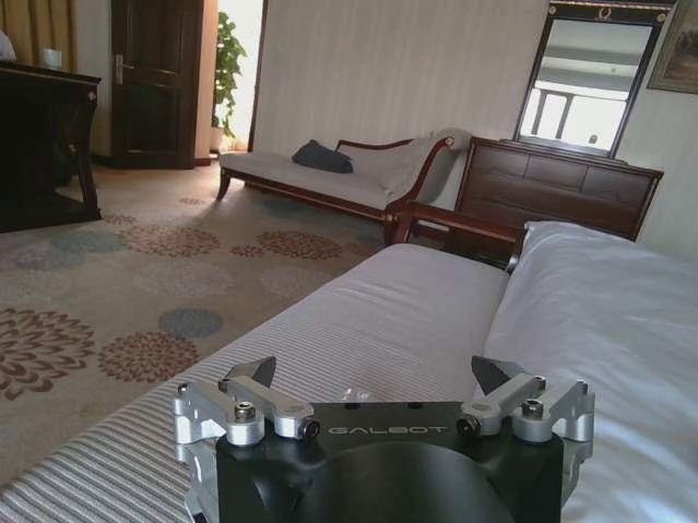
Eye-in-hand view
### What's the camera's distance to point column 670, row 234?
2.86 m

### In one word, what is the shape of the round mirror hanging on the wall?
Rectangular

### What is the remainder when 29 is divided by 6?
The remainder is five.

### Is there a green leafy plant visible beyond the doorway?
Yes, a green leafy plant is visible beyond the doorway.

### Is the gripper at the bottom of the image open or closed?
It is open.

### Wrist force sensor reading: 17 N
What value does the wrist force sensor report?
The wrist force sensor reports 17 N.

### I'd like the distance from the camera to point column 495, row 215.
2.89 m

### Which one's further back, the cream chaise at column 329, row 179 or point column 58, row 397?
The cream chaise at column 329, row 179

